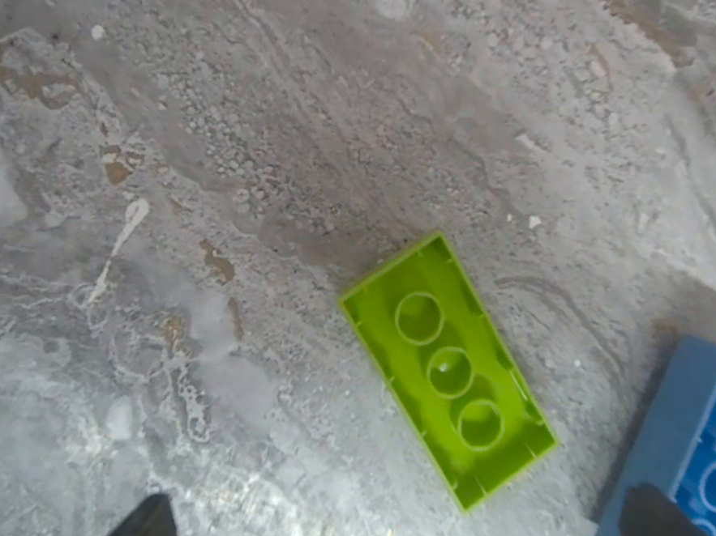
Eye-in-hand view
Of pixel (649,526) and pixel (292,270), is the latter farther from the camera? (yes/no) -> Yes.
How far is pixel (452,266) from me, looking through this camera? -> 14.2 cm, roughly.
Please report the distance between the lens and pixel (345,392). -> About 15.6 cm.
